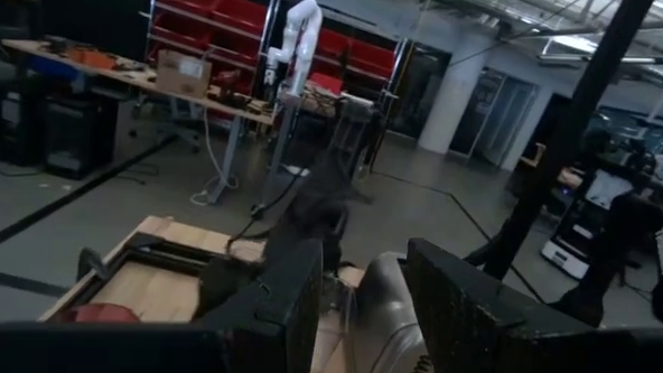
Input: Please compare pixel x=520, y=298 and pixel x=206, y=170 and say which is nearer to the camera. Reply in plain English.
Output: Comparing pixel x=520, y=298 with pixel x=206, y=170, the nearer to the camera is pixel x=520, y=298.
Input: Of pixel x=235, y=314 and pixel x=542, y=277, which is a longer way from the camera? Reply in plain English.
Output: Comparing how far pixel x=235, y=314 and pixel x=542, y=277 are from the camera, the farther is pixel x=542, y=277.
Input: In this picture, how far from the camera is pixel x=460, y=281, in inches? Reply in plain English.
Output: Pixel x=460, y=281 lies at roughly 2.9 inches from the camera.
